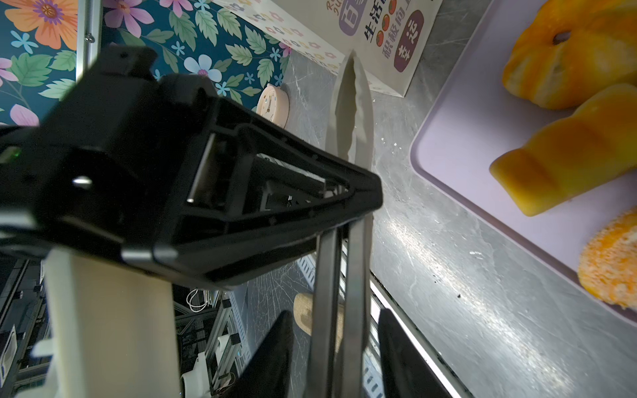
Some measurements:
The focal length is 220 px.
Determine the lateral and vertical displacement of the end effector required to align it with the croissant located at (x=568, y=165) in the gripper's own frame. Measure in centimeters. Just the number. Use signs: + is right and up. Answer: [+16.6, +3.3]
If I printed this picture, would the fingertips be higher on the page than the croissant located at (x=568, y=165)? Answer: no
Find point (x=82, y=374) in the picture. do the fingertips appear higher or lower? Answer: higher
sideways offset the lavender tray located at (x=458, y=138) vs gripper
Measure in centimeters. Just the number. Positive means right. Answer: +15.9
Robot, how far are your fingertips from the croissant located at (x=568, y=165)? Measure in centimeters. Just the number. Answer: 18.9
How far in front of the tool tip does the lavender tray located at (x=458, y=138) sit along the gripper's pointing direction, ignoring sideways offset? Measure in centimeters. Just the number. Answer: 21.6
